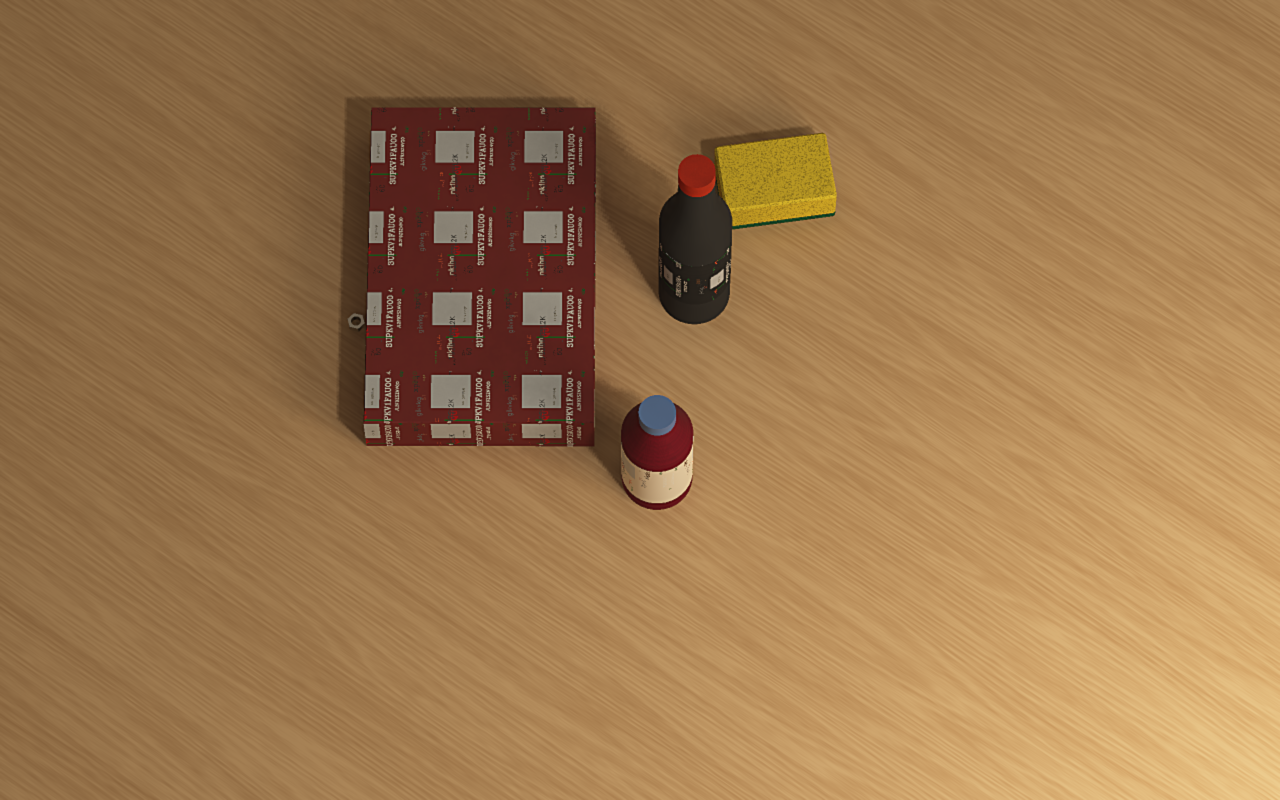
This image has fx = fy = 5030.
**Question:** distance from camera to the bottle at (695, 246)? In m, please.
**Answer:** 4.1

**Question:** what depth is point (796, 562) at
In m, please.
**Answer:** 4.1

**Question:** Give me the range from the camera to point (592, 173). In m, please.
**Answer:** 4.2

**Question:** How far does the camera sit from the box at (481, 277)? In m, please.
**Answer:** 4.2

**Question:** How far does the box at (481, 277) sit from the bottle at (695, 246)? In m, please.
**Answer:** 0.2

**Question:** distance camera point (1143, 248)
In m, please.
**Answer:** 4.2

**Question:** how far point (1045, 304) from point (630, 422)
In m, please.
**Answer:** 0.4

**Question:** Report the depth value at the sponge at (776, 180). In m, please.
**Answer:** 4.2

